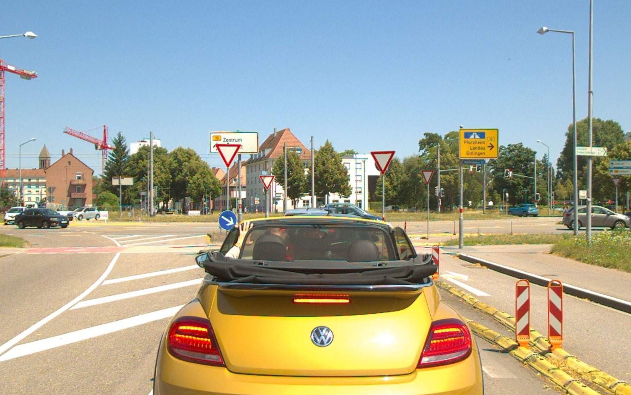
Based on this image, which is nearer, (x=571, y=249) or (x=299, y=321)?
(x=299, y=321)

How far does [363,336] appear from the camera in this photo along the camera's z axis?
3.24m

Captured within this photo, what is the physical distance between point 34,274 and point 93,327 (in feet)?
29.8

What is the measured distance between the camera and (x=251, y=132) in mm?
25538

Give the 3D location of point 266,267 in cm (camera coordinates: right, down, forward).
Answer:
(-28, 37, 380)

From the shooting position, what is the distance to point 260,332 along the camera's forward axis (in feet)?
10.9

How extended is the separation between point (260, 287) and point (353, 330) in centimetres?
60

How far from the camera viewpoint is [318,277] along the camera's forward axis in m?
3.63

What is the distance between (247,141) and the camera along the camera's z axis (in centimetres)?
2553

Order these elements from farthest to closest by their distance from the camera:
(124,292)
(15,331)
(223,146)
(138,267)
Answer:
1. (223,146)
2. (138,267)
3. (124,292)
4. (15,331)

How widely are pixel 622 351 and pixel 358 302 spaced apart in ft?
16.9

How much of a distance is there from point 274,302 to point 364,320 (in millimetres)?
470

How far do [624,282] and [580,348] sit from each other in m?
6.14

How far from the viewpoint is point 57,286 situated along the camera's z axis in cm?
1402

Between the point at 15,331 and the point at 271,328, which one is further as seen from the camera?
the point at 15,331

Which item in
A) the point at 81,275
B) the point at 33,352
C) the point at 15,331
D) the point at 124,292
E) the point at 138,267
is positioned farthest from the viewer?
the point at 138,267

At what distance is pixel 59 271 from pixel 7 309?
23.1ft

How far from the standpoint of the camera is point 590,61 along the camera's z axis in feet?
68.4

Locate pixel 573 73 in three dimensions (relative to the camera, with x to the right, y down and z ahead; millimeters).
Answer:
(12592, -5750, 32813)

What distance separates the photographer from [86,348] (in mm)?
7391

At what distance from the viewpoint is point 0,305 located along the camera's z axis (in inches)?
449

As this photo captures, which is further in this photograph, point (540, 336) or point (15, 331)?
point (15, 331)

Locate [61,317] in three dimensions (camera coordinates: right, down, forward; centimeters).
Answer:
(-368, 165, 979)
